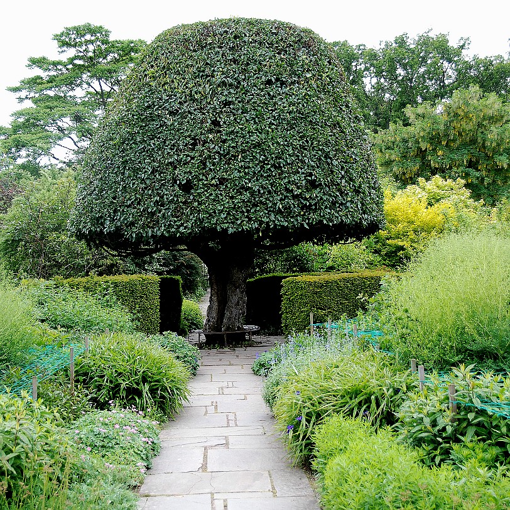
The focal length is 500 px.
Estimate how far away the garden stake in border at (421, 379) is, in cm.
342.8
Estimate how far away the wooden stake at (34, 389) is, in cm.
369.3
